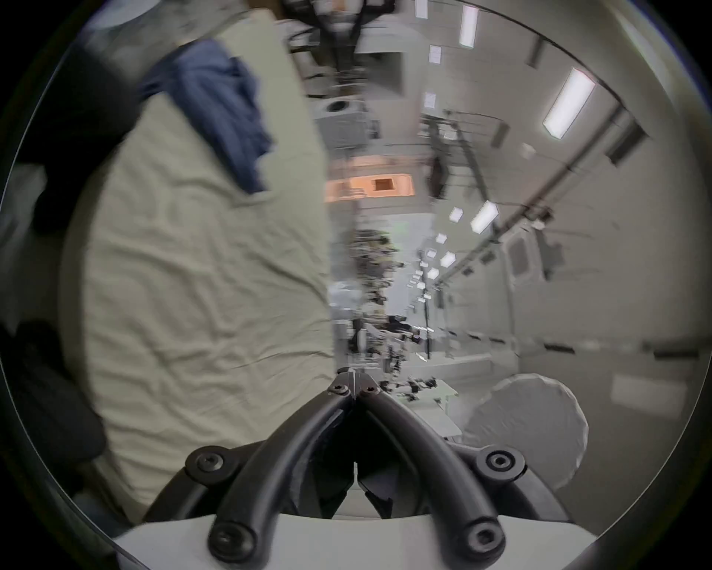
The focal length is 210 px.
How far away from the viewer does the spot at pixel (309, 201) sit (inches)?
Approximately 33.4in

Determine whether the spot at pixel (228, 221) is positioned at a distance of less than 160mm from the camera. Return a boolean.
False

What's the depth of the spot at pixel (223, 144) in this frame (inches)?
Approximately 11.7in

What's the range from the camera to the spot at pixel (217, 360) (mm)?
Approximately 324mm

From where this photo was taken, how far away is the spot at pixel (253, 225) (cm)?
Approximately 44.6cm

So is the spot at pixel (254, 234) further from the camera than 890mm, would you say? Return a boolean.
False

